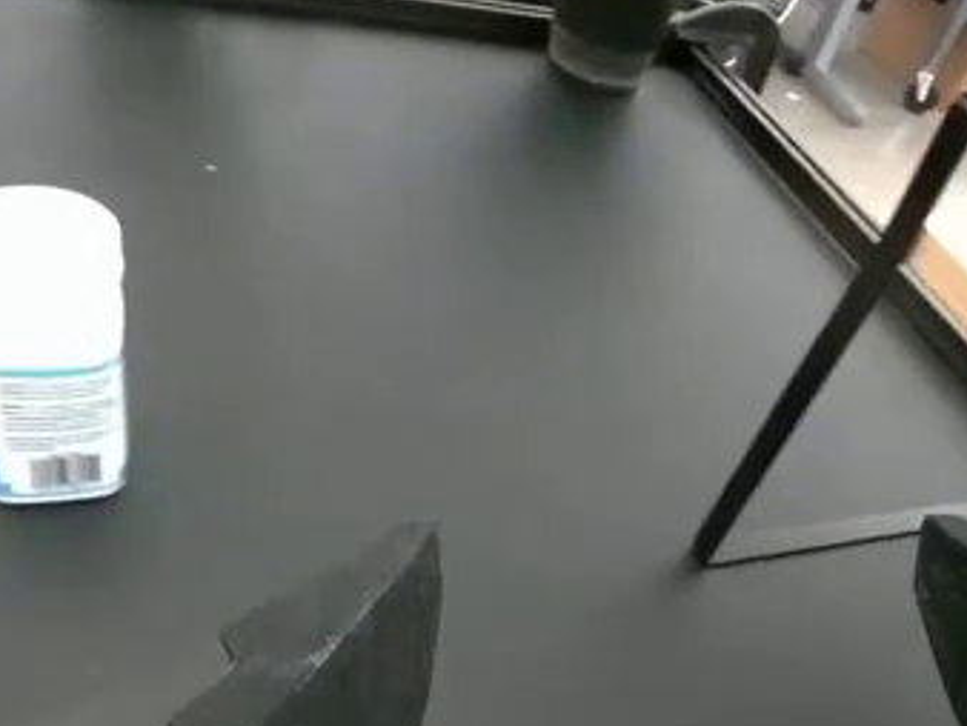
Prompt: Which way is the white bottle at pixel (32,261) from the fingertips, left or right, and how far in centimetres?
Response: left 15.1

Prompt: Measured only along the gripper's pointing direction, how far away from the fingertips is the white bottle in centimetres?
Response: 13.3

